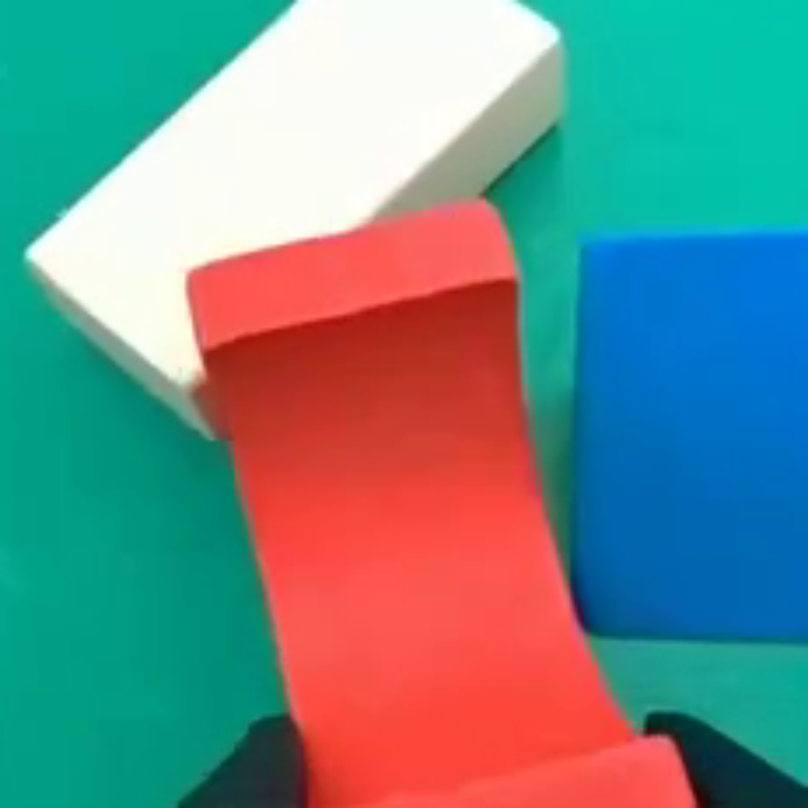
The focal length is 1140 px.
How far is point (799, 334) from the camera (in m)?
0.11
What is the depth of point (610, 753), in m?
0.09
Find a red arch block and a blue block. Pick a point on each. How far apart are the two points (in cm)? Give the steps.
Red arch block: pixel (498, 799), depth ≈ 8.8 cm
Blue block: pixel (746, 327), depth ≈ 10.9 cm
Difference across the image ≈ 4.9 cm
Depth difference = 10.9 − 8.8 = 2.1 cm
Straight-line distance = √(difference across the image² + depth difference²) = √(4.9² + 2.1²) = 5.3 cm
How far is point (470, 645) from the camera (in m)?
0.10
